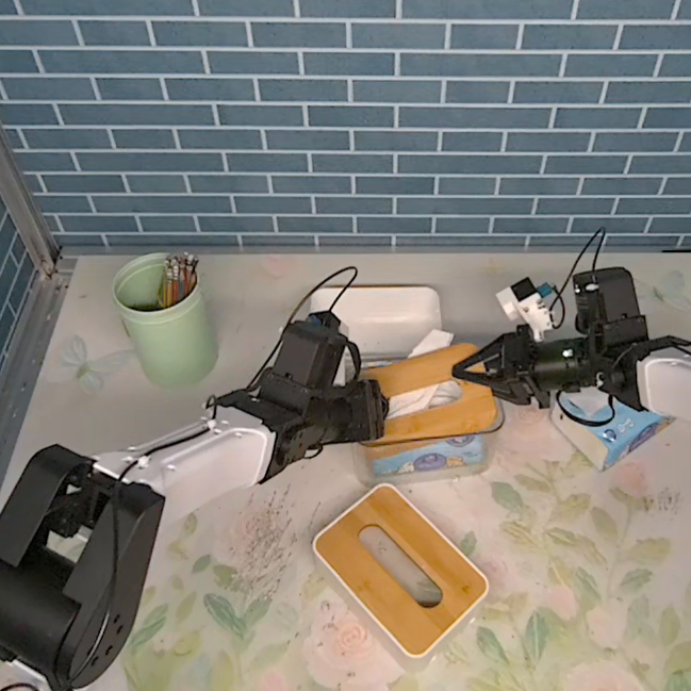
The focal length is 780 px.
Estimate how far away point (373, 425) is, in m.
0.844
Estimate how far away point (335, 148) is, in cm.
111.5
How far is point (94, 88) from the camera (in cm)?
104.6
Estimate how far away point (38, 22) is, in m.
0.970
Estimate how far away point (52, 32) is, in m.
0.987
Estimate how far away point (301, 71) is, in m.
1.026
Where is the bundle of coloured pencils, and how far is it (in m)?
(179, 272), 0.958 m
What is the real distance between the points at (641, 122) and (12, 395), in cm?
95.8
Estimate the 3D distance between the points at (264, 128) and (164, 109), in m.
0.135
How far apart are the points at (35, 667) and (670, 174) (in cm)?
102.7
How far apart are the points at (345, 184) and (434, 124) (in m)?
0.171
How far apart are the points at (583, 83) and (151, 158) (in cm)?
61.1
